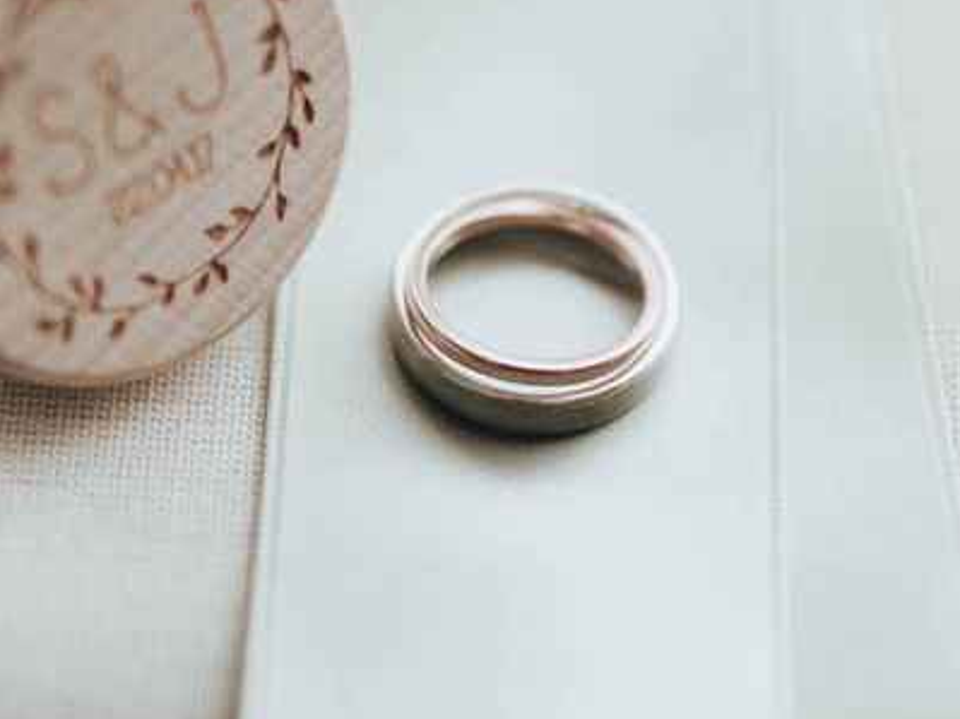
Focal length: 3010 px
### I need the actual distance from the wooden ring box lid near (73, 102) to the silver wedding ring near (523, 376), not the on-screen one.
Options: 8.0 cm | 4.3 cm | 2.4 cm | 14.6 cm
4.3 cm

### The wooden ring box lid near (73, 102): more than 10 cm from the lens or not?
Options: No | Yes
Yes

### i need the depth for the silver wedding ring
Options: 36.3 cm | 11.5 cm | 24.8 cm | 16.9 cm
24.8 cm

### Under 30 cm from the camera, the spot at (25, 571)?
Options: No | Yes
Yes

